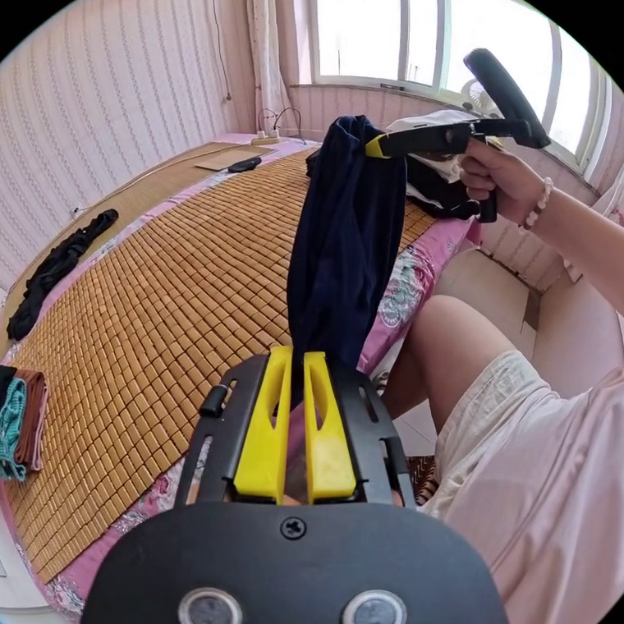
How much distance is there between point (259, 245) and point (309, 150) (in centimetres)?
104.1

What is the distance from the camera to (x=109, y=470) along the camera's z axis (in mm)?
308

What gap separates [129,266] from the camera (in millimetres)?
715

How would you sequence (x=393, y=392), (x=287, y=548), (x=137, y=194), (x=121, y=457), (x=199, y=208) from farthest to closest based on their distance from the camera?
1. (x=137, y=194)
2. (x=199, y=208)
3. (x=393, y=392)
4. (x=121, y=457)
5. (x=287, y=548)

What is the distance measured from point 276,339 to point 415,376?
404 mm

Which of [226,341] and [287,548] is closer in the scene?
[287,548]

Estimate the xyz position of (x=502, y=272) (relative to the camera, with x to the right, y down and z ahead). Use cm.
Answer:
(164.5, -40.4, 160.6)

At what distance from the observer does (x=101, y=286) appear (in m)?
0.667

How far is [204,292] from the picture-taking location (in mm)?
610

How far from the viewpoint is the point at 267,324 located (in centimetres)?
53.4

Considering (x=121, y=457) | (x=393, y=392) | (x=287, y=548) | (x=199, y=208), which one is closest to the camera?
(x=287, y=548)

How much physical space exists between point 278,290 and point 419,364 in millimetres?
396

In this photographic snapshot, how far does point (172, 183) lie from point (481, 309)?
2190mm

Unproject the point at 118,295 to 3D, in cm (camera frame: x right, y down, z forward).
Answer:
(-65.8, -8.0, 62.5)

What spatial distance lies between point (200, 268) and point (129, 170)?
1.869m

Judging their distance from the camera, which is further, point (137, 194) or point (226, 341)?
point (137, 194)

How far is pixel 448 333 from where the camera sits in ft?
1.498

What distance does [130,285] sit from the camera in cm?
64.9

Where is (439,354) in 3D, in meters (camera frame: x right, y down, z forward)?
(0.278, 0.084, 0.453)

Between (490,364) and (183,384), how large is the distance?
62.1 cm

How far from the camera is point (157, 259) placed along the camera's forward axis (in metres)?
0.720

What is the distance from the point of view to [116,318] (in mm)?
563

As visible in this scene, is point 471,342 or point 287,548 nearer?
point 287,548
